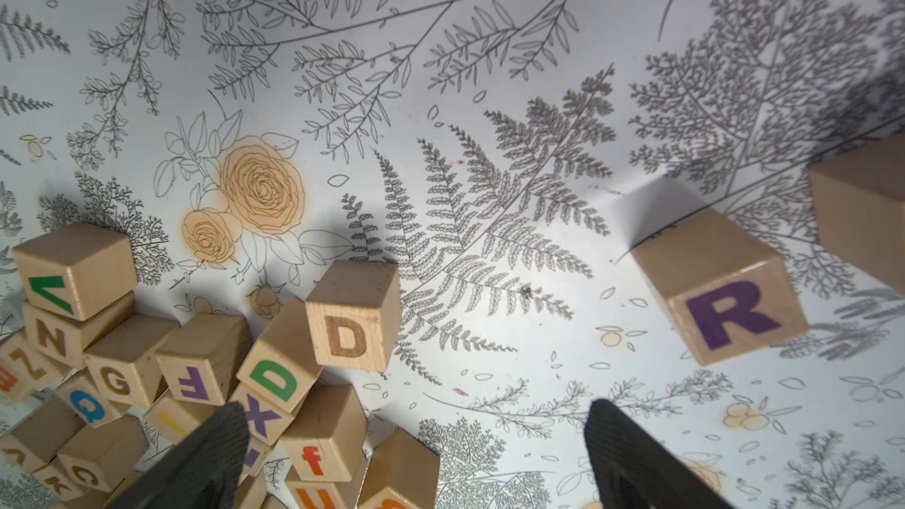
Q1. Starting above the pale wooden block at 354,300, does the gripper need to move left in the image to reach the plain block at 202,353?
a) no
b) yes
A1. b)

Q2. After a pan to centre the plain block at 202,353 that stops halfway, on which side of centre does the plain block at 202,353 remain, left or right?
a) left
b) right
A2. a)

